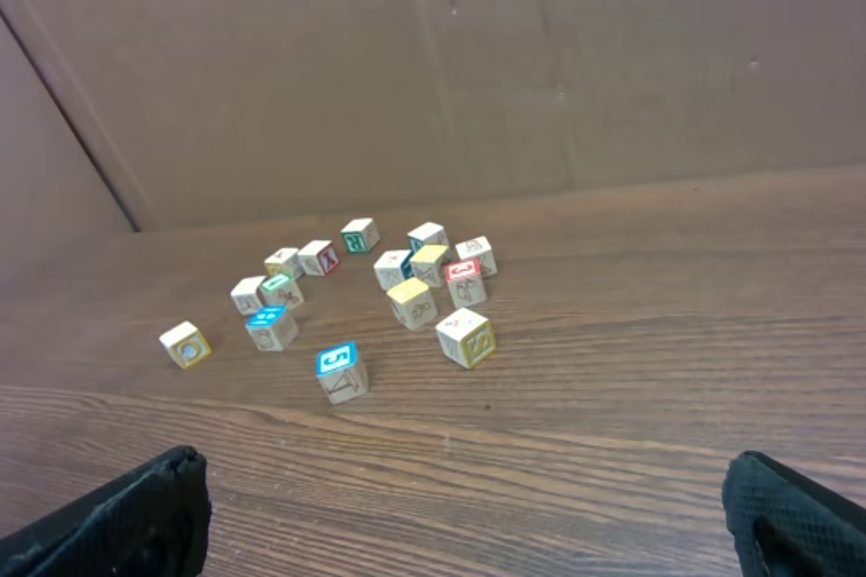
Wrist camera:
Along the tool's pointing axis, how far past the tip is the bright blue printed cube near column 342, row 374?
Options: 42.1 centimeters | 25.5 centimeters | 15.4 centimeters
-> 25.5 centimeters
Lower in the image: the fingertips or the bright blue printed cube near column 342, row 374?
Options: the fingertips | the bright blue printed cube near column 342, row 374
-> the fingertips
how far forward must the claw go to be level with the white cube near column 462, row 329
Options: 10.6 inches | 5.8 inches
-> 10.6 inches
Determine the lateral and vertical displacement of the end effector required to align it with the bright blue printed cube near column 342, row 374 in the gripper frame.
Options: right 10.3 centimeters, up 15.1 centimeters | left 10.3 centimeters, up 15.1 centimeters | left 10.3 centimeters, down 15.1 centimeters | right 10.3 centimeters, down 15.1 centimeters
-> left 10.3 centimeters, down 15.1 centimeters
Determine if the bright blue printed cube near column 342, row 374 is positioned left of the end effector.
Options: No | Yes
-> Yes
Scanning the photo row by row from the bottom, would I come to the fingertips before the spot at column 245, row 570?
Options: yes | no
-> no
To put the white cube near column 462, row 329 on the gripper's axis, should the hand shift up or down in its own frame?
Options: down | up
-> down
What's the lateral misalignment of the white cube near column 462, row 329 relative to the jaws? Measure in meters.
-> left 0.013 meters
